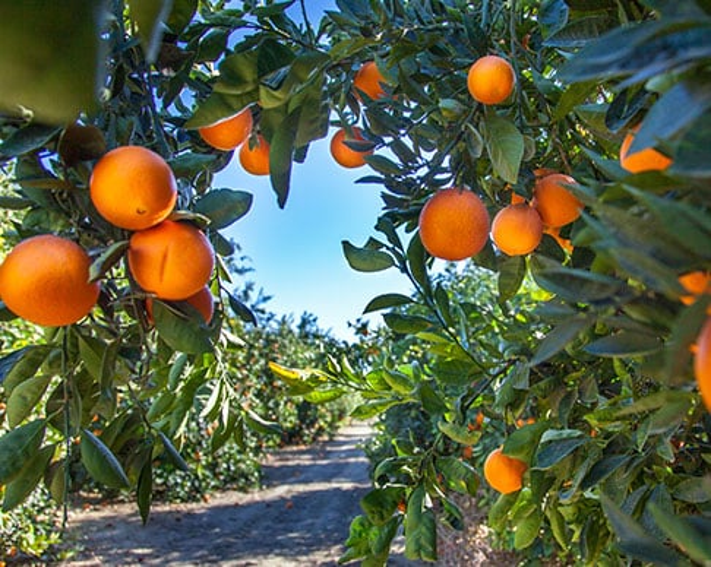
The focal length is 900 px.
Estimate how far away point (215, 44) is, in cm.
108.9
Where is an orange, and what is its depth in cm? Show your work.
Pixel: (133, 187)
Endpoints: (94, 168), (173, 206)
Apparent size = √((173 − 94)² + (206 − 168)²) = 88 px
True size ≈ 8.3 cm
Depth = focal length × true size ÷ apparent size = 900 × 8.3 ÷ 88 = 84.9 cm
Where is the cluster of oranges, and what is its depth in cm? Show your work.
Pixel: (509, 225)
Endpoints: (420, 233), (581, 203)
Apparent size = √((581 − 420)² + (233 − 203)²) = 164 px
True size ≈ 19.7 cm
Depth = focal length × true size ÷ apparent size = 900 × 19.7 ÷ 164 = 108.1 cm
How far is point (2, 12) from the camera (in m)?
0.497
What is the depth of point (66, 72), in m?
0.501
